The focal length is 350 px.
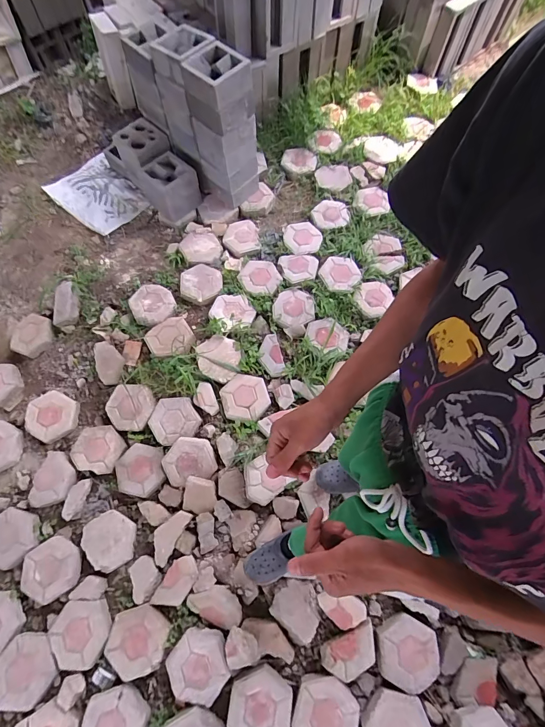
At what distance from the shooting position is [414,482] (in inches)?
16.43

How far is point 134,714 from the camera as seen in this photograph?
3.746ft

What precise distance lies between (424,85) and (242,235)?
1585 millimetres

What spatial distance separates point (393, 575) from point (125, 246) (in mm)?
1864

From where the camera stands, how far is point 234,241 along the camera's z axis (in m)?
1.783

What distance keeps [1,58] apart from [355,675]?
10.477 ft

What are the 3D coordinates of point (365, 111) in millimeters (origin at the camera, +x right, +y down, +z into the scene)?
(566, -1540, 2161)

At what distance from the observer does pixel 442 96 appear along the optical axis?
2.173 m

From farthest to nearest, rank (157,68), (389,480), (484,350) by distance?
(157,68)
(389,480)
(484,350)

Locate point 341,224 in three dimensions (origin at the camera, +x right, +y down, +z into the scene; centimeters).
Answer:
(36.7, -73.8, 187.4)

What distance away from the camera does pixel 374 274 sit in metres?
1.738

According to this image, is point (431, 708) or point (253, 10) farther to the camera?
point (253, 10)

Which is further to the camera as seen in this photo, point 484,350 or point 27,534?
point 27,534

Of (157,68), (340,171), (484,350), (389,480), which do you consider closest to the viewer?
(484,350)

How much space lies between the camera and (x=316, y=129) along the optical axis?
2.107m

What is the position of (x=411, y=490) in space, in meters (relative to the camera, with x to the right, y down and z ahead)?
(0.165, 0.151, 0.420)

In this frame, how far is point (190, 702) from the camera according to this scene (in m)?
1.134

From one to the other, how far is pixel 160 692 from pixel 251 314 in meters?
1.437

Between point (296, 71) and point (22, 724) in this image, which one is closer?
point (22, 724)

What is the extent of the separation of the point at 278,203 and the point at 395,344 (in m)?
1.700

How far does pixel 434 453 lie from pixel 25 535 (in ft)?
5.192

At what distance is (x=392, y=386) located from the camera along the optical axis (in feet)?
1.692

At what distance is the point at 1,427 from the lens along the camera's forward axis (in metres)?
1.461
